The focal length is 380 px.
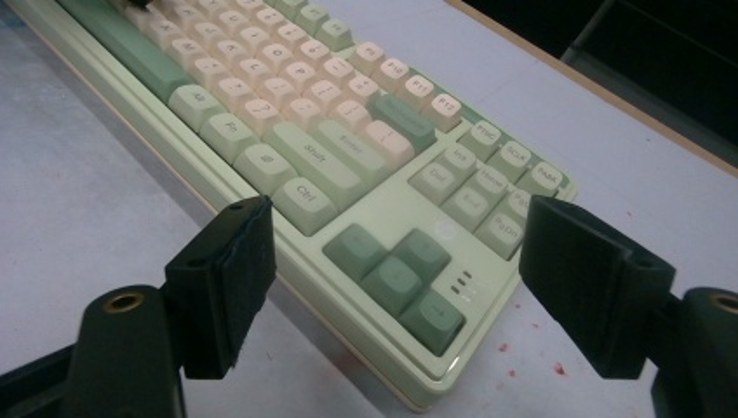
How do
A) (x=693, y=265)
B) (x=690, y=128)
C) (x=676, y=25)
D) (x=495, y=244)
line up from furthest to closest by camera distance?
(x=690, y=128)
(x=676, y=25)
(x=693, y=265)
(x=495, y=244)

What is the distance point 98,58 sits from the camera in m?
0.18

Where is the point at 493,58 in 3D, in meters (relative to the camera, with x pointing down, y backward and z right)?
(-0.146, -0.367, 0.122)

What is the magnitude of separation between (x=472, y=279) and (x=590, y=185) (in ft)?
0.58

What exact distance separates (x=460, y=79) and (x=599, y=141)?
0.429 feet

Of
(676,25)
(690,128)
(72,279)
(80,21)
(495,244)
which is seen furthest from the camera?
(690,128)

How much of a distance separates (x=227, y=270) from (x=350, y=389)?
8.9cm

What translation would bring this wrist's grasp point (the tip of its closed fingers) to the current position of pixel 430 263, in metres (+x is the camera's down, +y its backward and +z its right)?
(0.015, -0.034, 0.015)

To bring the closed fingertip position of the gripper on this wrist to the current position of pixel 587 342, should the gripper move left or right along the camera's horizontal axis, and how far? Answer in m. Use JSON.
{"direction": "right", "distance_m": 0.036}

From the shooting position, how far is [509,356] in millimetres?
164

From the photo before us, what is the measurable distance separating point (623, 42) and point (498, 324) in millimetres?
1586

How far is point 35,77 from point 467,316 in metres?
0.23

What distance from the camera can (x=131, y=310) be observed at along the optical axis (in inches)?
2.49

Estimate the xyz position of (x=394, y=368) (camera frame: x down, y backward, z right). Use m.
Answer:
(0.055, -0.130, 0.009)

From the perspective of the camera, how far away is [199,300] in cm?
6.6

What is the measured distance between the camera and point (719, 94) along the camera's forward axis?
49.32 inches

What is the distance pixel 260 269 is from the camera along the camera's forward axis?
0.09 metres

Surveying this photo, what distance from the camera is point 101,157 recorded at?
6.62 inches

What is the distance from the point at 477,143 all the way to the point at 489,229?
0.05m

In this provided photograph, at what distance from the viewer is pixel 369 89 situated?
7.95 inches

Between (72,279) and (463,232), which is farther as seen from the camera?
(463,232)

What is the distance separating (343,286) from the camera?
0.451 ft

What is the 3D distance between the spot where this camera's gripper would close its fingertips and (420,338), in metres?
0.04

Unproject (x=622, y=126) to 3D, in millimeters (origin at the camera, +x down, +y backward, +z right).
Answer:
(-78, -355, 240)

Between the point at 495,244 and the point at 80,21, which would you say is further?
the point at 80,21

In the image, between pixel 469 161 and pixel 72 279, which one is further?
pixel 469 161

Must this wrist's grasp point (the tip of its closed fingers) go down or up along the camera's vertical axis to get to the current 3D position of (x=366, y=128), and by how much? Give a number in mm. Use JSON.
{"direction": "up", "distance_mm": 46}
